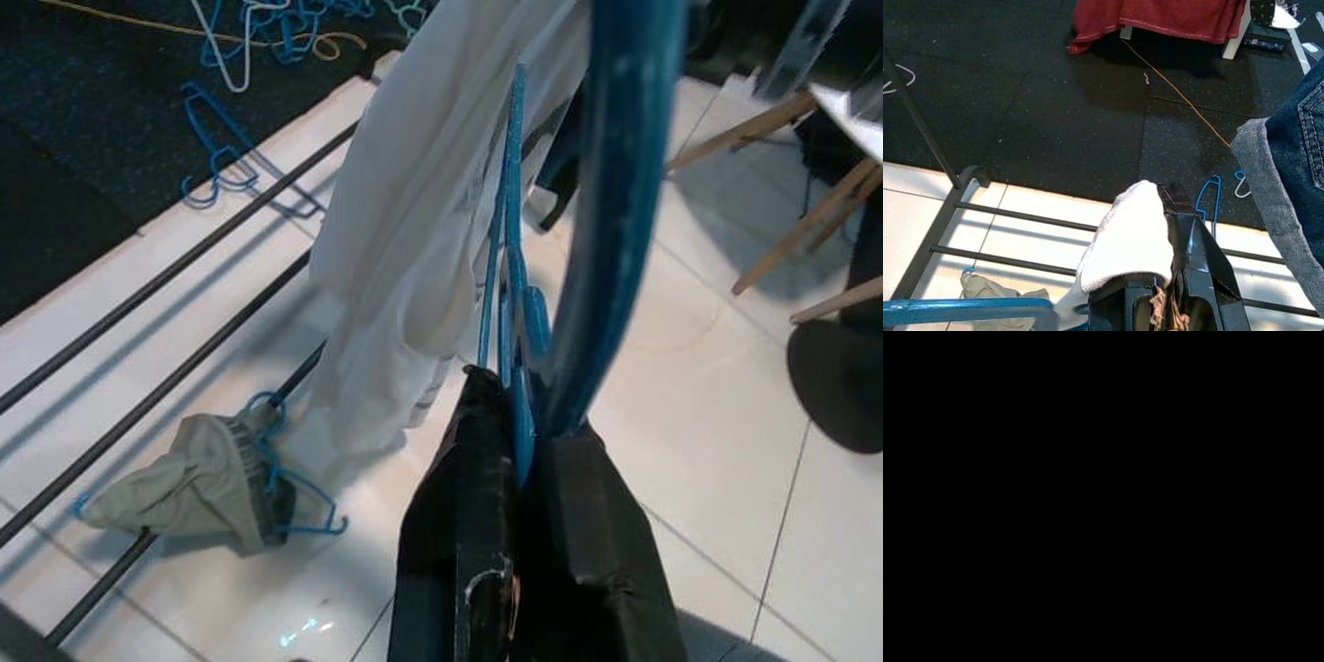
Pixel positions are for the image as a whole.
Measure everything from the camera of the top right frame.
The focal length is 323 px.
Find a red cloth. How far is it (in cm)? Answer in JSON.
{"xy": [1166, 0], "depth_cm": 105.6}
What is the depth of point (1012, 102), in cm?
110.3
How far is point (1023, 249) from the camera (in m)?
0.84
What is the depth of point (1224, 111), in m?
1.21
